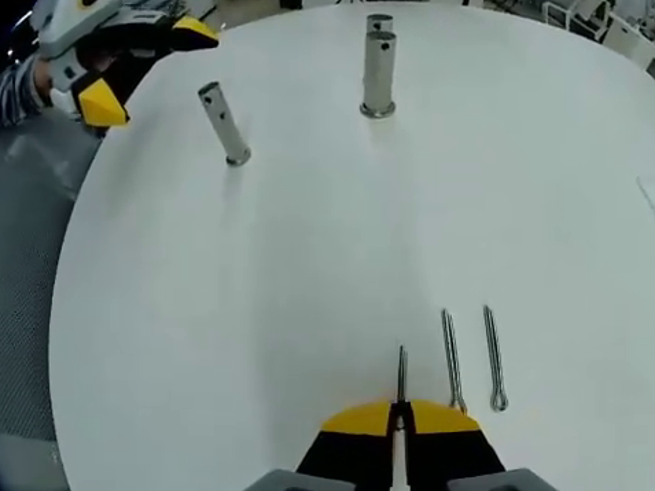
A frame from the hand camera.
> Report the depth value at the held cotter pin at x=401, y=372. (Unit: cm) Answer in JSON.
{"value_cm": 12.1}
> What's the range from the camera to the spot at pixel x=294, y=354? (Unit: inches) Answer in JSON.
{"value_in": 5.2}
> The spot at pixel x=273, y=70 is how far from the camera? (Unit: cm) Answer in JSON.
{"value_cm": 26.3}
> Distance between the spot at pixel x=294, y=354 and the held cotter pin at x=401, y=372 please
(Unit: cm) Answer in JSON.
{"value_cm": 5.2}
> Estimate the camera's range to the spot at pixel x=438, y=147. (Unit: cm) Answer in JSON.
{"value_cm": 18.1}
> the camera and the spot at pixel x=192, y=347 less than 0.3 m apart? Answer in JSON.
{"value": true}
